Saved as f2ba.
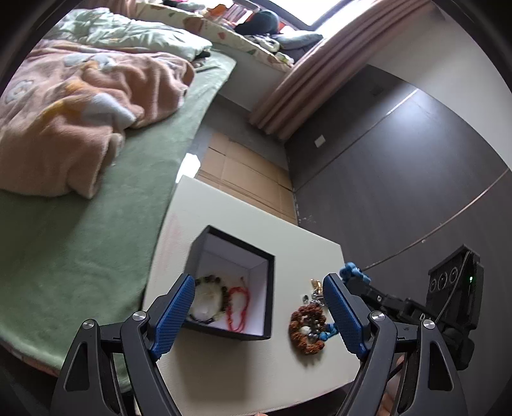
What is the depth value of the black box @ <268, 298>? 0.231 m
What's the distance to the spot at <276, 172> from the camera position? 1.424 m
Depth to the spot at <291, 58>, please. 1.231 m
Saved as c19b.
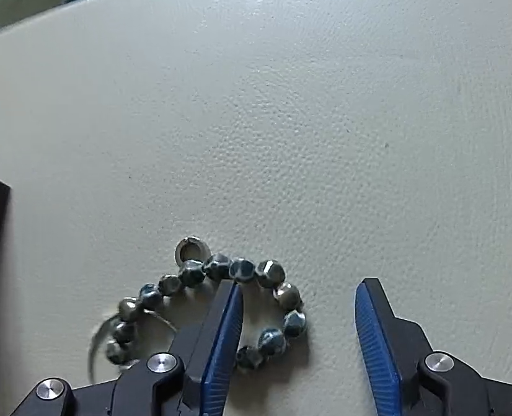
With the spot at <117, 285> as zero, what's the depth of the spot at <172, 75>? 0.023 m
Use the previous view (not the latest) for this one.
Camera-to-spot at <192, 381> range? 0.160 m
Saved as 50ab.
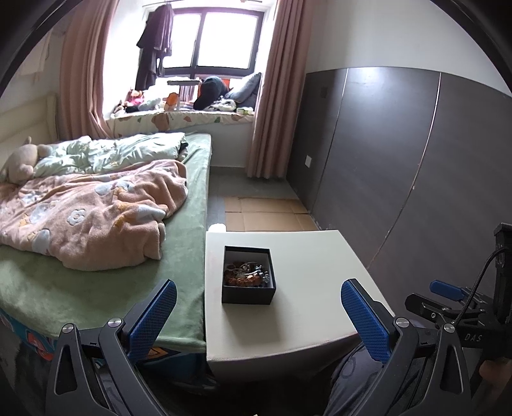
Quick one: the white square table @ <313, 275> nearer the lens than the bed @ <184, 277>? no
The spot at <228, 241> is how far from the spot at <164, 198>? 0.258 m
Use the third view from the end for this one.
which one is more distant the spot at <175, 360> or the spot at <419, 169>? the spot at <419, 169>
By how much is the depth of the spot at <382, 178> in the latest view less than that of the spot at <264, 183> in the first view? 0.457 m
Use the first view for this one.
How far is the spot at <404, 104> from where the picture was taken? 0.745 m
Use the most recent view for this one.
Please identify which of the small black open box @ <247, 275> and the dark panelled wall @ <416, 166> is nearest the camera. the small black open box
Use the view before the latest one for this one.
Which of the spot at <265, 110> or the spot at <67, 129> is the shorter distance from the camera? the spot at <265, 110>
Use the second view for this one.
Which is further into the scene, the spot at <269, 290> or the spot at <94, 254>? the spot at <94, 254>
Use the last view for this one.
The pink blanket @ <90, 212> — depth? 0.402 m
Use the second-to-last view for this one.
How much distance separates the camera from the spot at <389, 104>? 0.139 m
